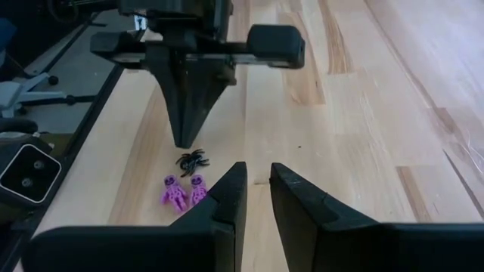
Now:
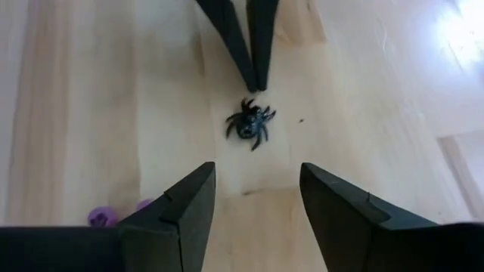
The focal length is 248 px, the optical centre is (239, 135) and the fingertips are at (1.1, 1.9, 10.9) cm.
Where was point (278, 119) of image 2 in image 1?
[285, 144]
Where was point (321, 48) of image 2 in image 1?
[320, 107]
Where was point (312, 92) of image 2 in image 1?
[310, 131]
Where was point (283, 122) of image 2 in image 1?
[288, 147]
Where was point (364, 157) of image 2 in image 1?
[340, 173]
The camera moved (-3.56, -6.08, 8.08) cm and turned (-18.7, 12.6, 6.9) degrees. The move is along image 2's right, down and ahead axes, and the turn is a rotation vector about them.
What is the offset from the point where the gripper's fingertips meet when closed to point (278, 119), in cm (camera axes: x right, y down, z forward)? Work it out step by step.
In image 1: (285, 144)
Lens distortion: small
With the camera's turn undone = (285, 144) rotated by (18.7, -12.6, -6.9) degrees = (226, 59)
Shift in y = 59 − 119 = -60 px
Pixels from centre = 59 − 135 = -76 px
Depth = (focal length × move down − pixels from centre × move ahead) ÷ shift = (248 × (-6.08) − (-76) × 8.08) ÷ (-60) = (-1507.84 − (-614.08)) ÷ (-60) = -893.76 ÷ (-60) = 14.9 cm
Right of the camera = (x − centre x) × depth ÷ focal length = (278 − 239) × 14.9 ÷ 248 = 2.3 cm
Down from the camera = (y − centre y) × depth ÷ focal length = (119 − 135) × 14.9 ÷ 248 = -1.0 cm
From the fingertips = (right, down, depth) − fingertips = (2.3, -1.0, 14.9) − (1.1, 1.9, 10.9) = (1.2, -2.9, 4.0) cm
Is that point where the fingertips would close? no
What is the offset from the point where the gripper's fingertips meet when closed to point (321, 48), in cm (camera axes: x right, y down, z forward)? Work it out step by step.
In image 1: (320, 107)
Lens distortion: small
With the camera's turn undone = (320, 107) rotated by (18.7, -12.6, -6.9) degrees = (258, 15)
Shift in x = 258 − 321 = -63 px
Pixels from centre = 258 − 239 = 19 px
Depth = (focal length × move right − pixels from centre × move ahead) ÷ shift = (248 × (-3.56) − 19 × 8.08) ÷ (-63) = (-882.88 − 153.52) ÷ (-63) = -1036.4 ÷ (-63) = 16.5 cm
Right of the camera = (x − centre x) × depth ÷ focal length = (321 − 239) × 16.5 ÷ 248 = 5.5 cm
Down from the camera = (y − centre y) × depth ÷ focal length = (48 − 135) × 16.5 ÷ 248 = -5.8 cm
From the fingertips = (right, down, depth) − fingertips = (5.5, -5.8, 16.5) − (1.1, 1.9, 10.9) = (4.4, -7.7, 5.6) cm
Is that point where the fingertips would close? no
